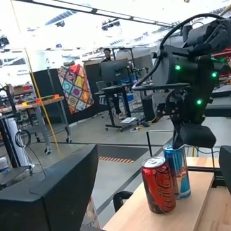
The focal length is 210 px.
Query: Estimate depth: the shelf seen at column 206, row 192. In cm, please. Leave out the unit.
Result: 50.3
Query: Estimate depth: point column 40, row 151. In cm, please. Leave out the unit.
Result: 442.8
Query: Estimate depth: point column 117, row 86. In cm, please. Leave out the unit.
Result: 463.0
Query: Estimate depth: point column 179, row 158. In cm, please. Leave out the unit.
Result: 48.0
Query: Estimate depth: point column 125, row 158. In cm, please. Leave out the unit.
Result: 310.3
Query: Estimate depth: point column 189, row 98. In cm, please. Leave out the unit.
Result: 39.6
